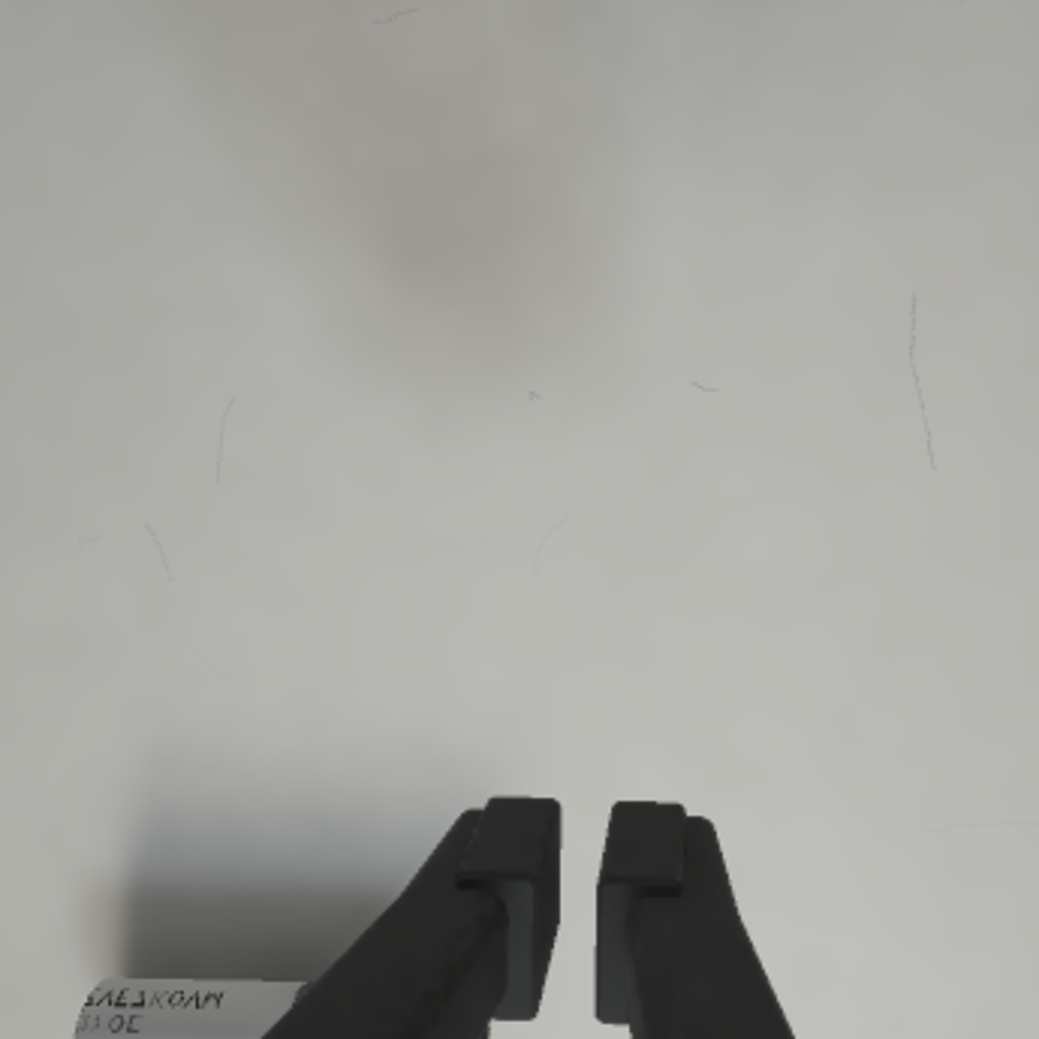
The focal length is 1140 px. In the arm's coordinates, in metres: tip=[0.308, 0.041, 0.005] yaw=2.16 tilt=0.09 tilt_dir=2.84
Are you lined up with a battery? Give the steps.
Battery: pixel (188, 1037)
Spot straight below the gripper: (598, 717)
Offset right in the picture ≈ -0.050 m
Offset up in the picture ≈ -0.037 m
Picture right, in the arm's axes = (cos(yaw), sin(yaw)) = (cos(2.16), sin(2.16)) = (-0.556, 0.831)
Picture up, in the arm's axes = (-sin(yaw), cos(yaw)) = (-0.831, -0.556)
Move = offset right × picture right + offset up × picture up = -0.050 × (-0.556, 0.831) + (-0.037) × (-0.831, -0.556) = (0.059, -0.021) m
Target = tip + move = (0.308, 0.041) + (0.059, -0.021) = (0.367, 0.020) m
Length of the move = √(0.059² + (-0.021)²) = 0.063 m
Lined up (within 0.02 m)? 0.063 ≥ 0.02, so no
